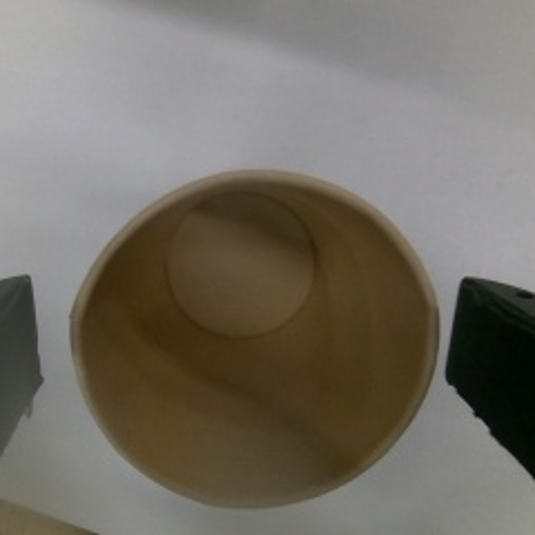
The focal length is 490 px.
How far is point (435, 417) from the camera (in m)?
0.187
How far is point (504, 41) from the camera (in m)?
0.157
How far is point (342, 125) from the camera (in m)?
0.166
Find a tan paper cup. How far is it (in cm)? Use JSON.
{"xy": [257, 344], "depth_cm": 17.4}
